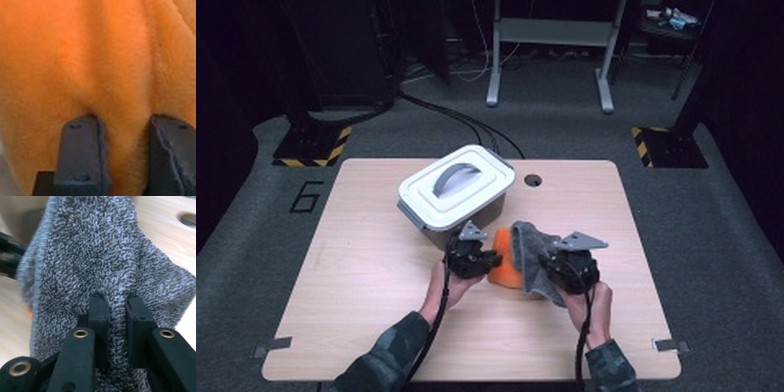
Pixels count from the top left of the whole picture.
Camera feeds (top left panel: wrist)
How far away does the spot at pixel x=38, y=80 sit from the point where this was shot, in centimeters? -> 10.7
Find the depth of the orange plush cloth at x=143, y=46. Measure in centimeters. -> 10.6
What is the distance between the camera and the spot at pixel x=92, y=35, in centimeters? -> 10.2
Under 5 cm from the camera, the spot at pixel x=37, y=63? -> no
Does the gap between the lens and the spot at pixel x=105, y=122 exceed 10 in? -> no
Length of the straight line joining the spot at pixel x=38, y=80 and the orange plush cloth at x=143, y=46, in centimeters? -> 2.8
